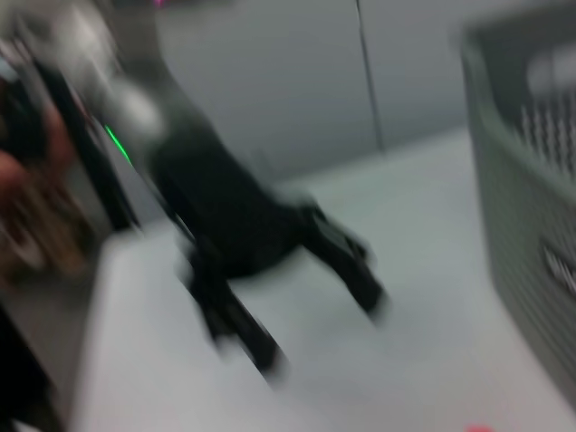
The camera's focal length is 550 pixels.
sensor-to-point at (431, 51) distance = 719 mm
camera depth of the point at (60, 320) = 1941 mm
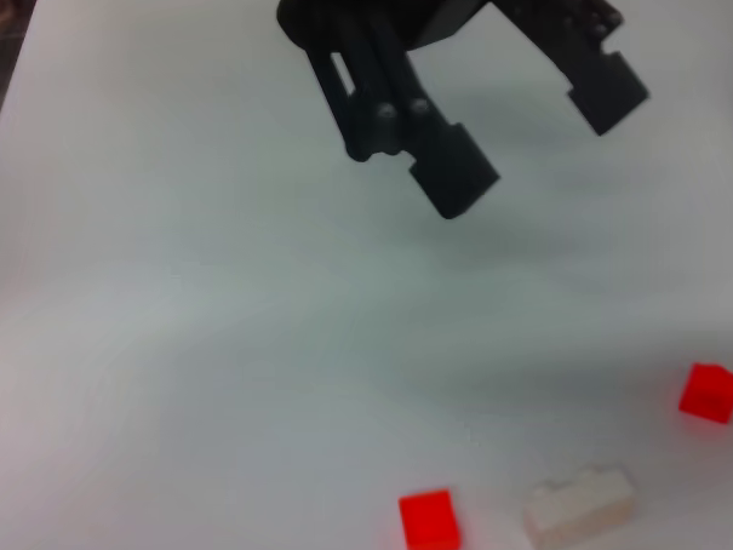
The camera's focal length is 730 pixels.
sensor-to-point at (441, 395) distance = 257 mm
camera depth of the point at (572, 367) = 260 mm
